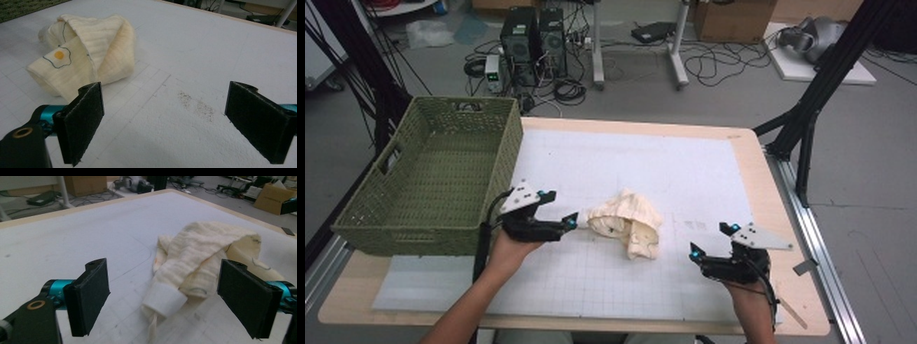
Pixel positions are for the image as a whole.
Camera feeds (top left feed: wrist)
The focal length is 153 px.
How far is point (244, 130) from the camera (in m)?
0.083
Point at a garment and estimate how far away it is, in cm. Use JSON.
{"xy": [98, 42], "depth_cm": 16.7}
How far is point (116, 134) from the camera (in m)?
0.160
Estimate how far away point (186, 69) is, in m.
0.234
